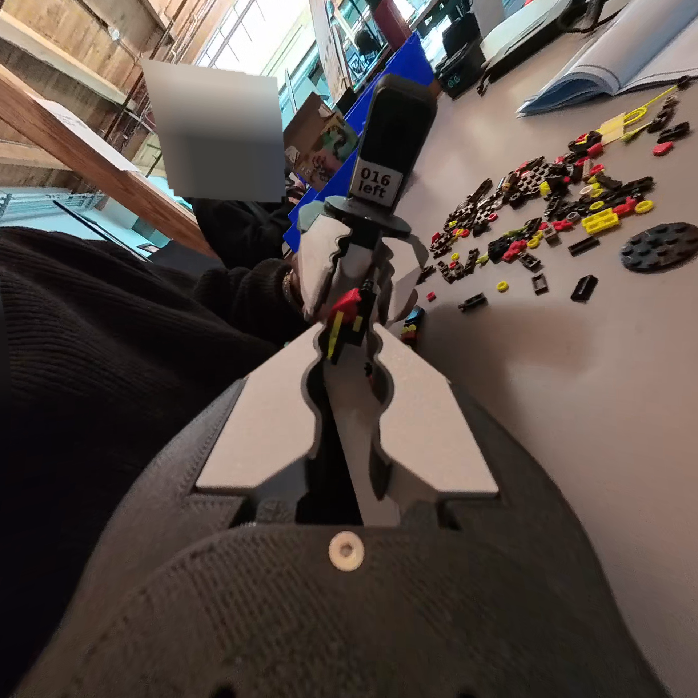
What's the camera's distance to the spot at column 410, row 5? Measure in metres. Roughly 3.779 metres
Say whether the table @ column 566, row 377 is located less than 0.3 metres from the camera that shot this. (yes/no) Yes
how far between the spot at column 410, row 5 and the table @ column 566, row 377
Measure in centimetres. Roughly 577.4 centimetres
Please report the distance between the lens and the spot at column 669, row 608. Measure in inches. Roughly 4.0 inches
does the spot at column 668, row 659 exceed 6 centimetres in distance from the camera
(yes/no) Yes
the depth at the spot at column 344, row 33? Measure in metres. Roughly 4.281 metres
